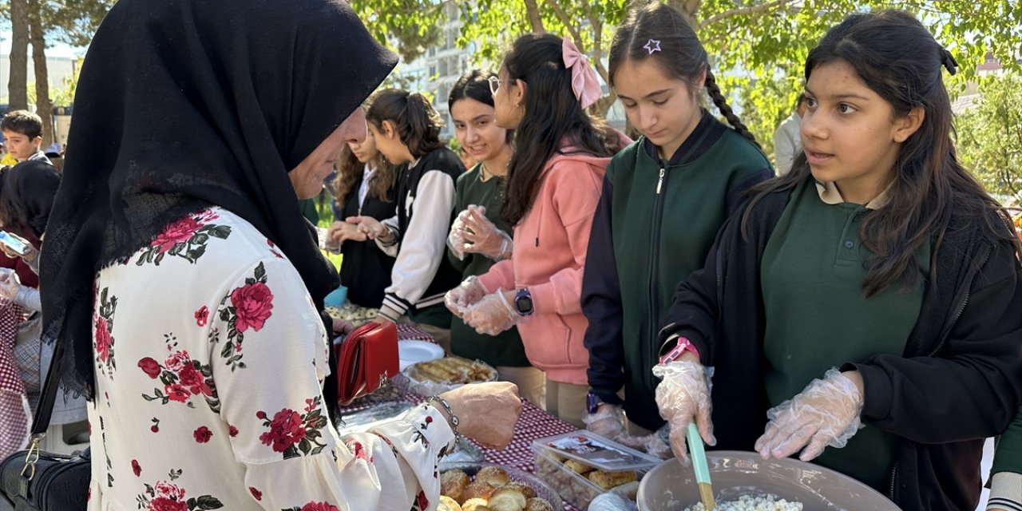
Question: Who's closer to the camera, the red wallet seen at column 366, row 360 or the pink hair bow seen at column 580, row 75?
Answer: red wallet

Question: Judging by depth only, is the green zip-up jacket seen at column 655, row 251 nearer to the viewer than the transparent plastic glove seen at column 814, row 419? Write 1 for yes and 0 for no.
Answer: 0

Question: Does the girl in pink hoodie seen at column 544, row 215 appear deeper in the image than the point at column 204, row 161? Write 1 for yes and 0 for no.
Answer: 1

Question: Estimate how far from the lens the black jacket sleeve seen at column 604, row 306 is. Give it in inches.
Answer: 82.5

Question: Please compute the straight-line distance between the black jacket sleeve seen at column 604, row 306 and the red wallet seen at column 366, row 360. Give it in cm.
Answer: 66.8

